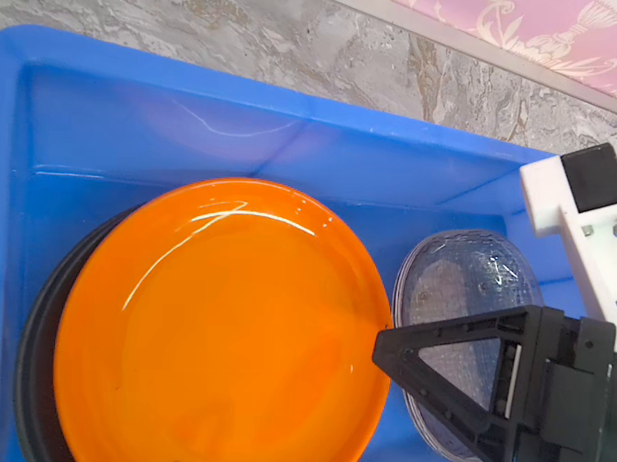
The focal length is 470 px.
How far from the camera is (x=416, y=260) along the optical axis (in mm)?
302

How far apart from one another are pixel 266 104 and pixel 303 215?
0.07 m

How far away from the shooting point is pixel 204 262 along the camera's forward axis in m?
0.24

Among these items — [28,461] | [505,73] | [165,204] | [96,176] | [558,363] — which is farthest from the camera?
[505,73]

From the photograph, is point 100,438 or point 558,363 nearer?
point 558,363

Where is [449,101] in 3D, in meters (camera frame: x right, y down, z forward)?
(0.124, -0.106, 0.394)

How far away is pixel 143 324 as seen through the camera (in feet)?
0.73

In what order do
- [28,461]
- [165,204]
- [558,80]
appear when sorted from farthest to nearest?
[558,80]
[165,204]
[28,461]

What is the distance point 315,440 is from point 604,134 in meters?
0.50

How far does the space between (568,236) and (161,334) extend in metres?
0.19

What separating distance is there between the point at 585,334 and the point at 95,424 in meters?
0.19

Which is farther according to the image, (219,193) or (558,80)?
(558,80)

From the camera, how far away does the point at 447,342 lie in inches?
8.17

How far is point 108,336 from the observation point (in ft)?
0.70

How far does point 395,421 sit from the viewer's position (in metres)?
0.30

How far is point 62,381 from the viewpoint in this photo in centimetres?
19.9

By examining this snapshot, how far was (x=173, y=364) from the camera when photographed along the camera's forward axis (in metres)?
0.23

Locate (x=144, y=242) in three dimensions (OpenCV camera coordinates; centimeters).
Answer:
(-6.8, 0.4, 22.3)

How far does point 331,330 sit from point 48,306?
0.12 metres

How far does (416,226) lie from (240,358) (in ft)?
0.53

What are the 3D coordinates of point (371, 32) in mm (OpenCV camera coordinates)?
(52, -146, 365)

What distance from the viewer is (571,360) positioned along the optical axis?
17.2cm

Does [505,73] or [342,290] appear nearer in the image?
[342,290]
